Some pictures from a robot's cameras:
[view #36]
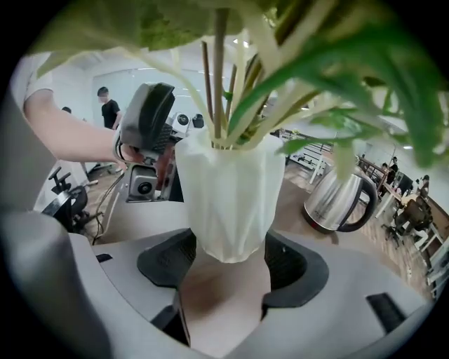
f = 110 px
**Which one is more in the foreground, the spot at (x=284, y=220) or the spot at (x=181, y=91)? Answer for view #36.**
spot at (x=284, y=220)

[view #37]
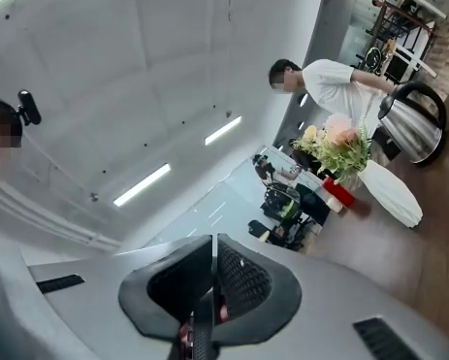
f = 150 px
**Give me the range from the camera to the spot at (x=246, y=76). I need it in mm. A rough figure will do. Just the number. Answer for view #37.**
3234

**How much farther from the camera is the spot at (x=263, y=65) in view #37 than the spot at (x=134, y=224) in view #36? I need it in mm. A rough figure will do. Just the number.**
2655

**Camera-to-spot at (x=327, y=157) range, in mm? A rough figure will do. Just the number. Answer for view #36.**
1631

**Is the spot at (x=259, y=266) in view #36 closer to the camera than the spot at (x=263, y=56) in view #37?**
yep

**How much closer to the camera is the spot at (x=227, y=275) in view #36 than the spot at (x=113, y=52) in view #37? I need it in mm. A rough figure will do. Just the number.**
1082

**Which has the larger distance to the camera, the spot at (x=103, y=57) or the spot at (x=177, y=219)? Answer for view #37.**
spot at (x=177, y=219)

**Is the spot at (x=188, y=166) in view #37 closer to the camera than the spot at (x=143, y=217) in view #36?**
nope

